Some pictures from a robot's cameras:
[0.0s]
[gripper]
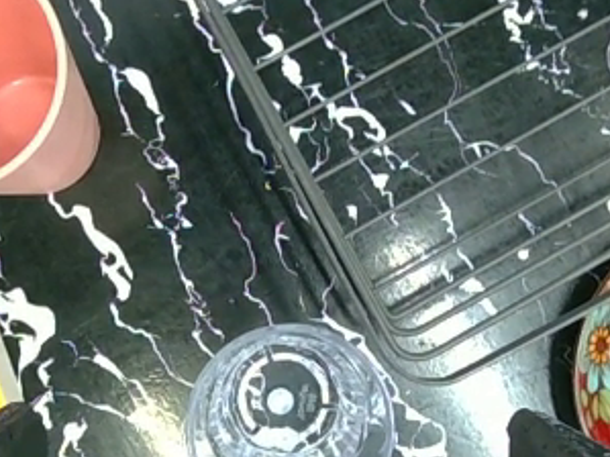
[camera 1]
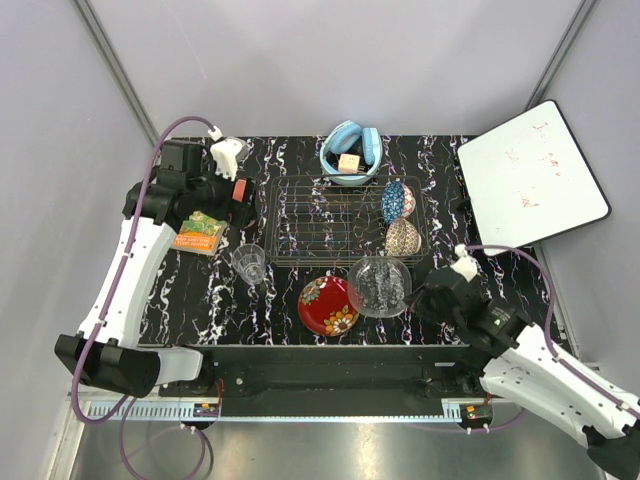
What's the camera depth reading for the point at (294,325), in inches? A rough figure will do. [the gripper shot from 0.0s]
16 inches
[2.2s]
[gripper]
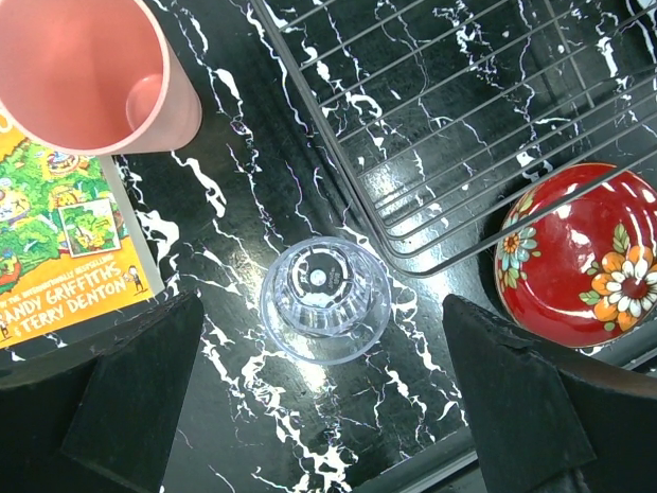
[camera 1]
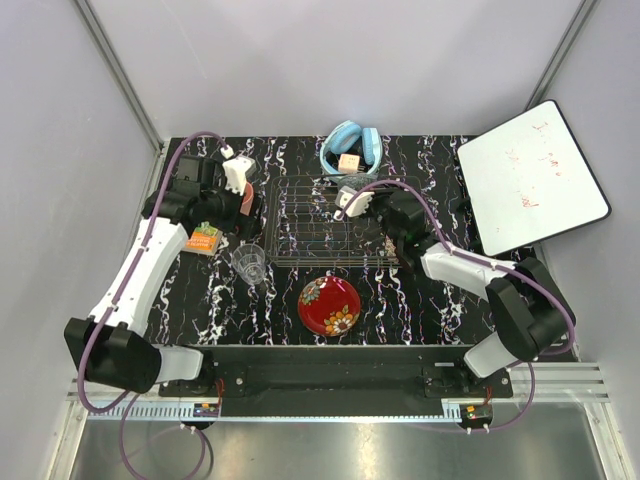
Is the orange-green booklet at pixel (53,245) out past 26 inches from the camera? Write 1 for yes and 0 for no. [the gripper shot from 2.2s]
0
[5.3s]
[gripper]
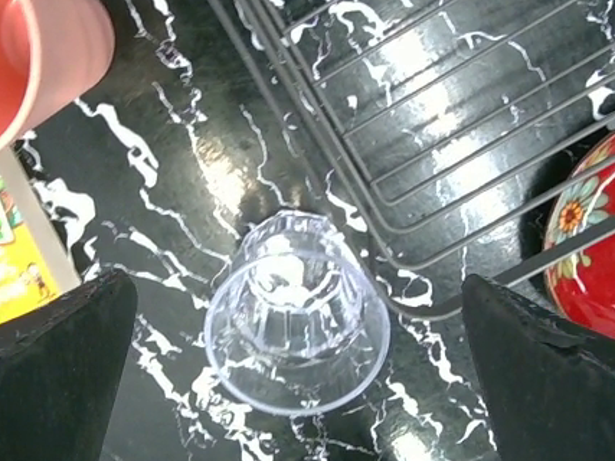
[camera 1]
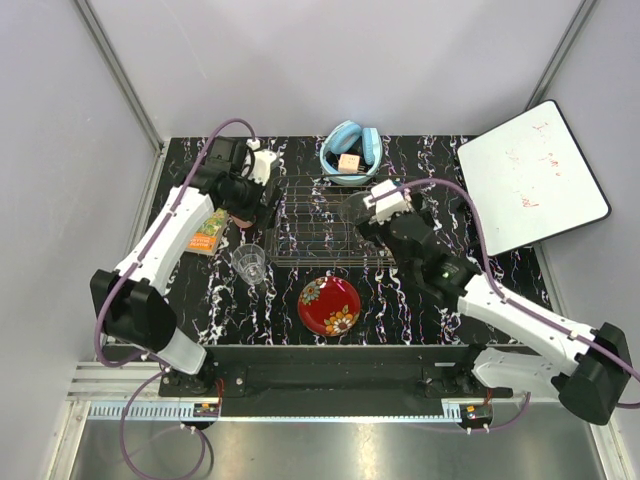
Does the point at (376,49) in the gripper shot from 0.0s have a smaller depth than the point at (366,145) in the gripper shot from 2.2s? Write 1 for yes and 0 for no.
0
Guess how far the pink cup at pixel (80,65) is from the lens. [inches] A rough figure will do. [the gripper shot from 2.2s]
10 inches
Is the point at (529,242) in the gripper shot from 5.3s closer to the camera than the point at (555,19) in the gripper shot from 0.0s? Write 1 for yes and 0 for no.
1
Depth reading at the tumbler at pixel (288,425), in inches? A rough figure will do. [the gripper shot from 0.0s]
16 inches
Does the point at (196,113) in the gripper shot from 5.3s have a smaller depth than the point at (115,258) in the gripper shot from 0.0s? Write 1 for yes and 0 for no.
1
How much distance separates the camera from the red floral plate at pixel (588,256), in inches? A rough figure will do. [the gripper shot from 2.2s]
14 inches
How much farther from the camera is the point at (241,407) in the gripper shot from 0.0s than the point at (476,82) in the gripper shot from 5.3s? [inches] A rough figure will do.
4 inches
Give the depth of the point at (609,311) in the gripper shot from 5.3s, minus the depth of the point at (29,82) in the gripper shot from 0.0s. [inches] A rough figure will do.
-2 inches
